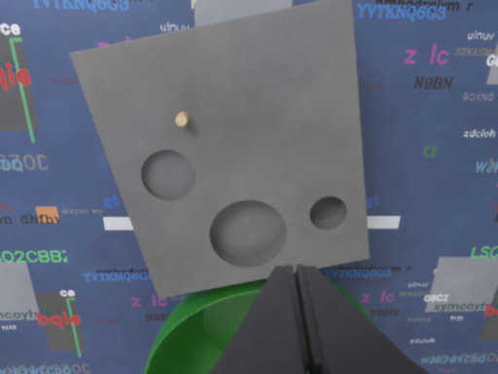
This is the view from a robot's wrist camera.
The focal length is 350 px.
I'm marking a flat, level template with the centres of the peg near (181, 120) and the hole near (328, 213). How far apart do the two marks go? 8.0cm
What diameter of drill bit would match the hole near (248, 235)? 3.7cm
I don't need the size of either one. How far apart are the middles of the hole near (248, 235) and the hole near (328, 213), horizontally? 4.0cm
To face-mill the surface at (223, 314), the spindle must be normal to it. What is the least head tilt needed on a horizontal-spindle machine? 90 deg
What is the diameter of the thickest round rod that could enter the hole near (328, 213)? 1.8cm
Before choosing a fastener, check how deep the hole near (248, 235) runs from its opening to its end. 0.9cm
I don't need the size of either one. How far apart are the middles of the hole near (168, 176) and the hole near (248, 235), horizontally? 4.7cm
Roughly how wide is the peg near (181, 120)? 0.4cm
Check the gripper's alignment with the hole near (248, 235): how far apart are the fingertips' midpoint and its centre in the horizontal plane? 3.6cm
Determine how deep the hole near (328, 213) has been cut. 1.0cm
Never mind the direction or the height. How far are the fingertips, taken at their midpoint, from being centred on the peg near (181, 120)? 4.0cm
